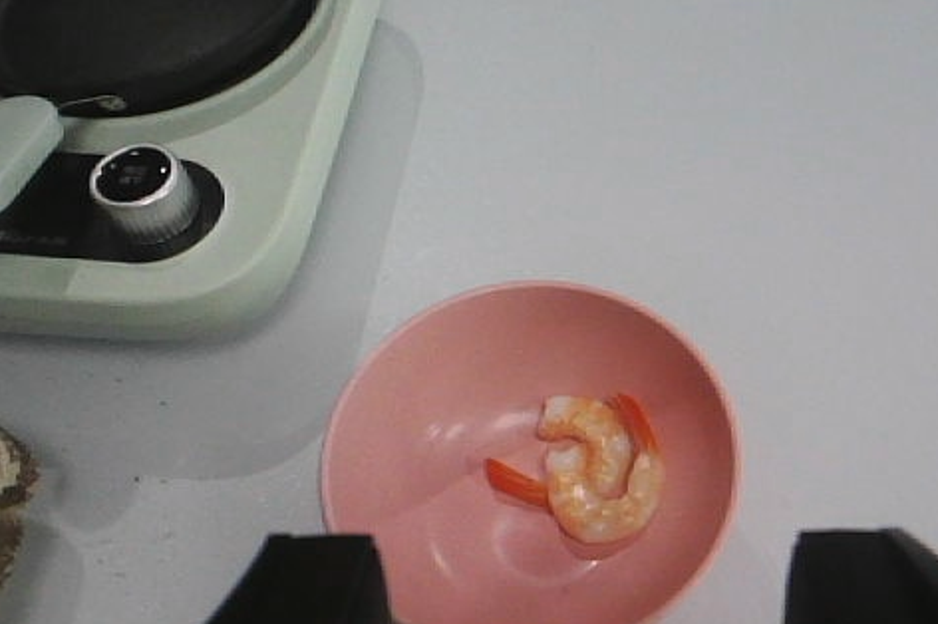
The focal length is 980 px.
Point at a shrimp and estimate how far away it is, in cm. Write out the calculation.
Pixel: (595, 517)
Opposite edges: (568, 448), (614, 541)
Span in pixels = √((614 - 568)² + (541 - 448)²) = 104 px
True span ≈ 3.7 cm
Depth = focal length × true span / span in pixels = 980 × 3.7 / 104 = 34.9 cm
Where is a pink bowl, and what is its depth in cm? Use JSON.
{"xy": [487, 581], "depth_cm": 34.1}
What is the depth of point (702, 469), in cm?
33.1
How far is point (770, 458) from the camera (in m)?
0.374
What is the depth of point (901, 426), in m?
0.380
